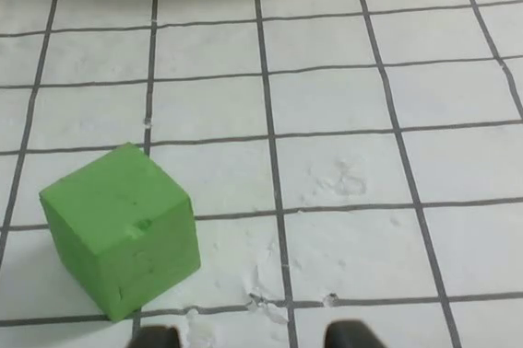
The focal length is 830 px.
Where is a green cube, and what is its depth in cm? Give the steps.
Pixel: (121, 228)
Endpoints: (85, 164), (164, 292)
Size in pixels = sqrt((164 - 85)^2 + (292 - 164)^2) = 150 px
Physical size: about 4.8 cm
Distance from the camera = focal length * physical size / size in pixels = 830 * 4.8 / 150 = 26.6 cm
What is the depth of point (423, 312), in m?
0.258
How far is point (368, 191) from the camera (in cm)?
29.8
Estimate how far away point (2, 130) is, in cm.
33.6
